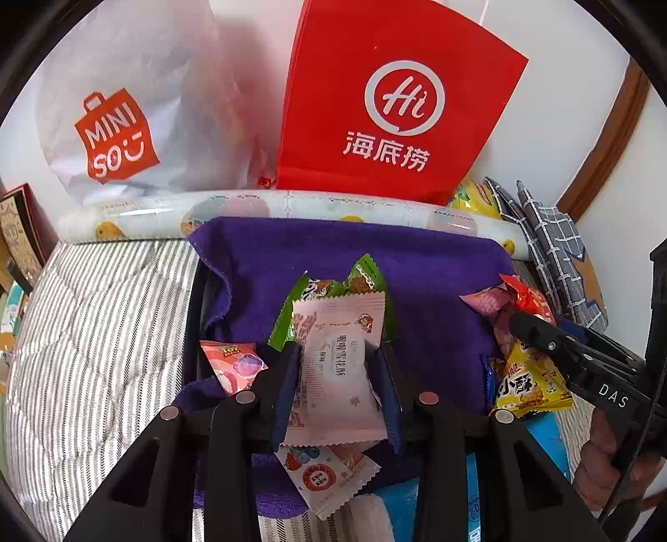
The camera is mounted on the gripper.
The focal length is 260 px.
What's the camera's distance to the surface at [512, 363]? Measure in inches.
6.4 in
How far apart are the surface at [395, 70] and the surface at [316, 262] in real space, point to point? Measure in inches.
8.0 in
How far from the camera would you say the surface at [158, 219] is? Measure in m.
0.187 m
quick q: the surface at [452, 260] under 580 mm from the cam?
yes
